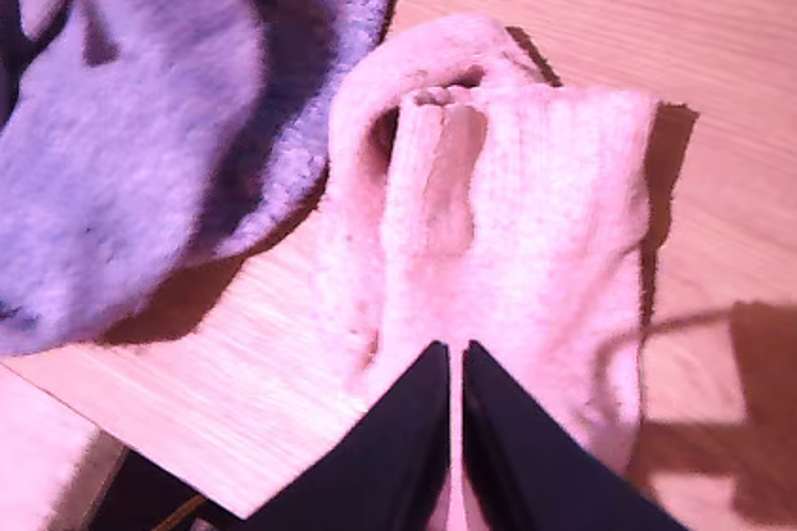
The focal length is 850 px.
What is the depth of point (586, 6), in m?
0.325
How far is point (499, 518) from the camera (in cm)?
9.2
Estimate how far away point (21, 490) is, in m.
1.140
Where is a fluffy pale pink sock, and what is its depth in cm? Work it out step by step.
Position in the image: (497, 229)
Edge pixels: (327, 229), (638, 248)
Size in the image = √((638 − 327)² + (248 − 229)²) = 312 px
True size ≈ 10.2 cm
Distance from the camera = focal length × true size ÷ size in the image = 850 × 10.2 ÷ 312 = 27.8 cm
